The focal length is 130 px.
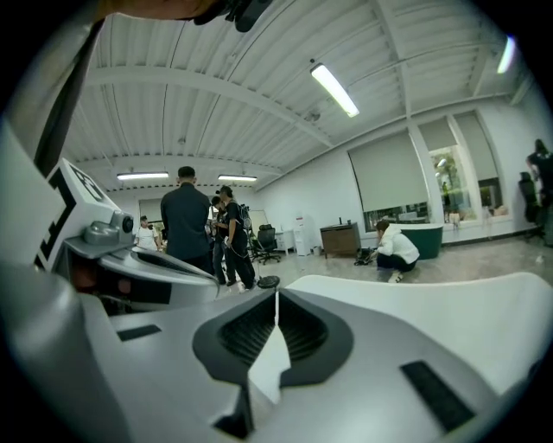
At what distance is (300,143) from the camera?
9.192 ft

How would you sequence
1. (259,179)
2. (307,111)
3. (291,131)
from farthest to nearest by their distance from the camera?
(259,179), (291,131), (307,111)

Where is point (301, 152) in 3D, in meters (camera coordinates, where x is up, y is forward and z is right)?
(1.976, 3.272, 0.670)

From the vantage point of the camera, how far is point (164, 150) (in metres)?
1.892

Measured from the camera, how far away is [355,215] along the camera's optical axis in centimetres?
283.4

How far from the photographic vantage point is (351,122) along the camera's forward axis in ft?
6.903

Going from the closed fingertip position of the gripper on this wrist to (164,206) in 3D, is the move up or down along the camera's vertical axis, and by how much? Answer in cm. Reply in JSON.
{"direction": "up", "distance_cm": 21.0}

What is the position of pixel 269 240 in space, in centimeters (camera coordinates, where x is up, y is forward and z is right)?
(-46.9, 370.1, -21.7)

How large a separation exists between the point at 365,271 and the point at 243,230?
2056 mm

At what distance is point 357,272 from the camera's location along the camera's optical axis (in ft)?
6.178

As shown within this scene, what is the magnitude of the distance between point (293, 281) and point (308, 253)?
62.29 inches

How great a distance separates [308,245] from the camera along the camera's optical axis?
3.558 m

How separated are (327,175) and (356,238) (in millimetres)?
1789

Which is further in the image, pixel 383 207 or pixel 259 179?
pixel 259 179

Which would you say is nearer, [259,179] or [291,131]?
[291,131]

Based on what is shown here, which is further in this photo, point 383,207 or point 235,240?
point 383,207

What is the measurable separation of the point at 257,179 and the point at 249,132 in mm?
2553

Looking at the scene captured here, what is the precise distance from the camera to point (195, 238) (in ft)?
3.285

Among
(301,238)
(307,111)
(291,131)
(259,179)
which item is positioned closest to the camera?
(307,111)

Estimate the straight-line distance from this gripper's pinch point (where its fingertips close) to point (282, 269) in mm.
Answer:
2832

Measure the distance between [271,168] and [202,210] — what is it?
3241 mm

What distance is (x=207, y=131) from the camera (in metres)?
1.867

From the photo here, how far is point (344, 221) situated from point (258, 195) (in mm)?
3450

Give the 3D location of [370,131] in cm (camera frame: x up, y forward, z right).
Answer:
(210.5, 220.2, 212.2)

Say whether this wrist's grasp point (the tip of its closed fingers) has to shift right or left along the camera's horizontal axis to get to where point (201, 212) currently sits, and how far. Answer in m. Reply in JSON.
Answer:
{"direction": "left", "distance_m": 0.657}

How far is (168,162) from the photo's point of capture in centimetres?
210.1

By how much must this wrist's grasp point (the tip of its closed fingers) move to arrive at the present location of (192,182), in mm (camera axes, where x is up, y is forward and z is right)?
(449, 972, -795)
